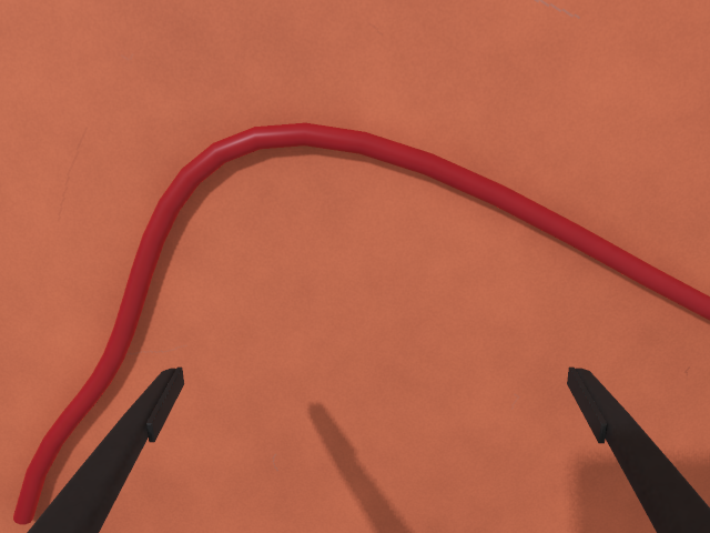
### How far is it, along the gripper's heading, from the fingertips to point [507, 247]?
0.050 m.

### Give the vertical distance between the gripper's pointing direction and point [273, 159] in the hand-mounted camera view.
Up: 0.035 m.

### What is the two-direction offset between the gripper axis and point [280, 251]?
Left: 0.026 m; up: 0.010 m.

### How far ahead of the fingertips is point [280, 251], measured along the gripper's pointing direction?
0.049 m.

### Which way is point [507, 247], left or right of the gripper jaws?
Right.

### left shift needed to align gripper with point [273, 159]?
Yep.

